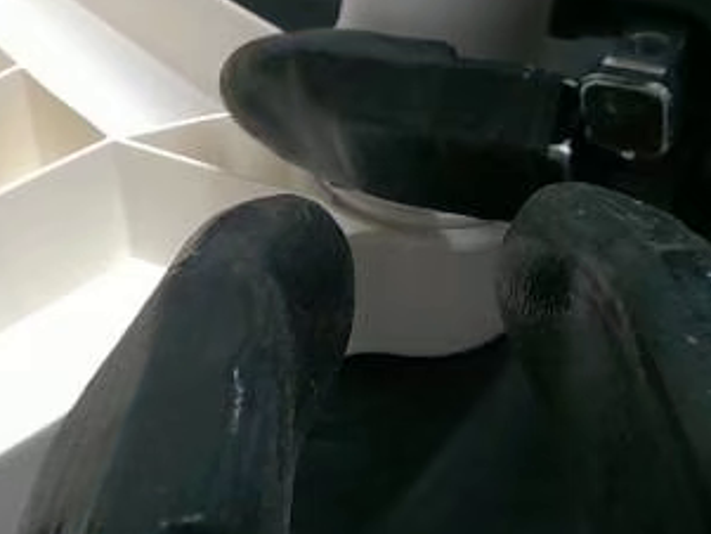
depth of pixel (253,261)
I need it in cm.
8.1

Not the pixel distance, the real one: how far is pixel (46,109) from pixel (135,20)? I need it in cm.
4.5

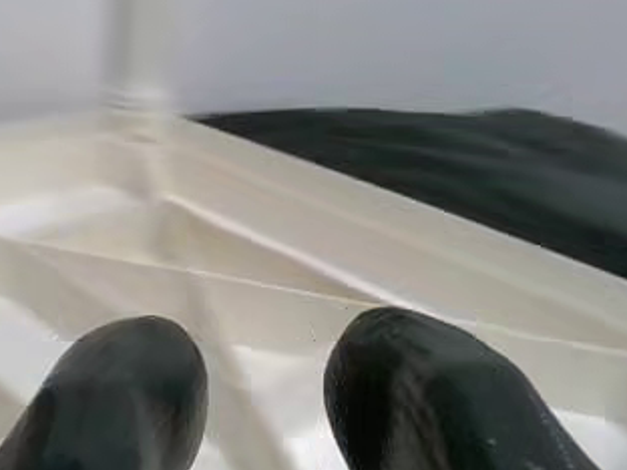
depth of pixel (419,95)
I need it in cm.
83.0

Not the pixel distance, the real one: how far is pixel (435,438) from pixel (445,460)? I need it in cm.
0.3

